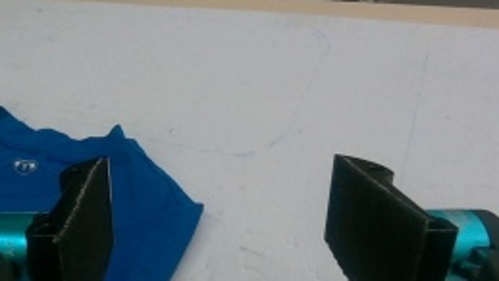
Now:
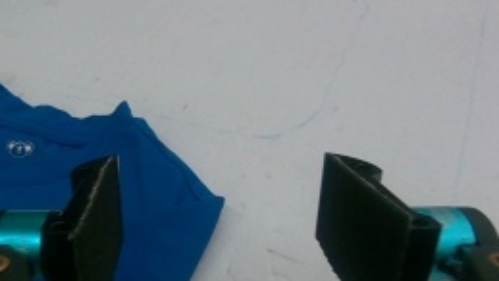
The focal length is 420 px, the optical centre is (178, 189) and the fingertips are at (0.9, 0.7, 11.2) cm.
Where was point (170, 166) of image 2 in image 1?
[158, 179]
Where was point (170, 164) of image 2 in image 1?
[158, 178]
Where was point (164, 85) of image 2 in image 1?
[153, 111]
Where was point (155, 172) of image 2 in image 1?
[144, 184]
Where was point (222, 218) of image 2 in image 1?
[201, 222]
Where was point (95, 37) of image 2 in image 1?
[91, 69]
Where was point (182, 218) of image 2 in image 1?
[167, 222]
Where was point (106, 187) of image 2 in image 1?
[95, 189]
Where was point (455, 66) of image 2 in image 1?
[401, 95]
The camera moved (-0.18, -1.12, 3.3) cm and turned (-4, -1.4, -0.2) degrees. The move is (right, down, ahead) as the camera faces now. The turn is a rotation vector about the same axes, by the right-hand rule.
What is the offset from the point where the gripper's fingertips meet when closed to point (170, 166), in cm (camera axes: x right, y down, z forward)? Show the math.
Match in image 1: (158, 179)
Lens distortion: small
Corrected for the turn = (158, 179) rotated by (4, 1.4, 0.2) degrees = (168, 150)
Disparity in y = 150 - 166 = -16 px
Pixels from centre = 150 - 189 = -39 px
Depth = (focal length * move down - pixels from centre * move ahead) / disparity = (420 * (-1.12) - (-39) * 3.3) / (-16) = (-470.4 - (-128.7)) / (-16) = -341.7 / (-16) = 21.4 cm
Right of the camera = (x - centre x) * depth / focal length = (170 - 178) * 21.4 / 420 = -0.4 cm
Down from the camera = (y - centre y) * depth / focal length = (166 - 189) * 21.4 / 420 = -1.2 cm
From the fingertips = (right, down, depth) - fingertips = (-0.4, -1.2, 21.4) - (0.9, 0.7, 11.2) = (-1.3, -1.9, 10.2) cm
Between the fingers? no
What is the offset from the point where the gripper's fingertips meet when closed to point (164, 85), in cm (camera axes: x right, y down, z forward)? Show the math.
Match in image 1: (153, 111)
Lens distortion: small
Corrected for the turn = (153, 111) rotated by (4, 1.4, 0.2) degrees = (163, 80)
Disparity in y = 80 - 85 = -5 px, too small to triangulate
Depth: about 27.4 cm
Right of the camera = (x - centre x) * depth / focal length = (164 - 178) * 27.4 / 420 = -0.9 cm
Down from the camera = (y - centre y) * depth / focal length = (85 - 189) * 27.4 / 420 = -6.8 cm
From the fingertips = (right, down, depth) - fingertips = (-0.9, -6.8, 27.4) - (0.9, 0.7, 11.2) = (-1.8, -7.5, 16.2) cm
Between the fingers? no
